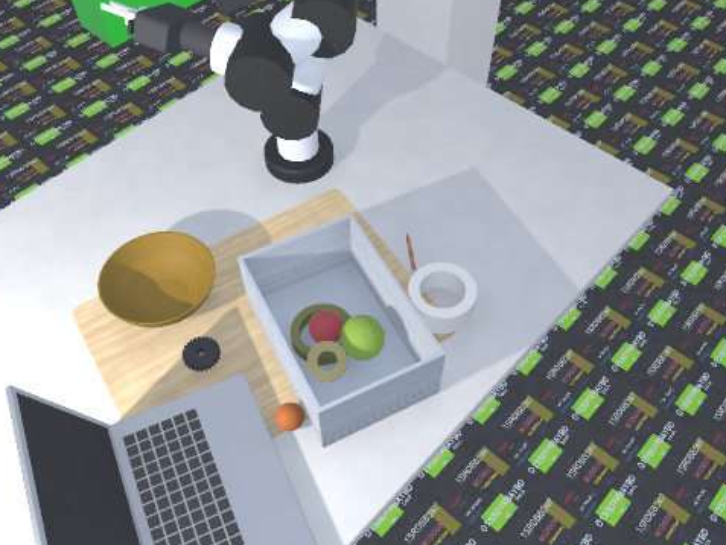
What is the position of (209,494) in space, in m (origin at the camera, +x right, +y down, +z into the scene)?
(-0.218, 0.313, 0.963)

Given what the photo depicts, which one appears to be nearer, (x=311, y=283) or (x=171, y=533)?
(x=171, y=533)

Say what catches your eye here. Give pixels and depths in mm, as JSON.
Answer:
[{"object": "gear", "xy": [201, 360], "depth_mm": 1094}, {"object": "ball", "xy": [326, 326], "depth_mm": 1079}]

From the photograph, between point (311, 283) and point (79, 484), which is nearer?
point (79, 484)

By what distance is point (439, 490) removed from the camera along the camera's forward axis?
1.872 meters

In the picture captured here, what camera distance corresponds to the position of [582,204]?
1.305 metres

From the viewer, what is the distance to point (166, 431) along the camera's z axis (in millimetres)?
1022

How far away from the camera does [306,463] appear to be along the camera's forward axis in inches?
39.46

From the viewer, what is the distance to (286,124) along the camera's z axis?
123.6 centimetres

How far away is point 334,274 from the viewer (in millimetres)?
1206

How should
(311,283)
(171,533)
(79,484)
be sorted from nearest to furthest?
(79,484) → (171,533) → (311,283)

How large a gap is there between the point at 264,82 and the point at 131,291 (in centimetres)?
41.9

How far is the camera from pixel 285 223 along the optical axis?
4.210ft

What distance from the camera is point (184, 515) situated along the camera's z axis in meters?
0.946

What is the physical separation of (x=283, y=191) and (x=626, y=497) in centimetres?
127.6

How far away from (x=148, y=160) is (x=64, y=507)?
762 mm

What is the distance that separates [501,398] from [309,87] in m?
1.202

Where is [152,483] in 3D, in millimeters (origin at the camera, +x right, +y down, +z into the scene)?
(-300, 300, 973)
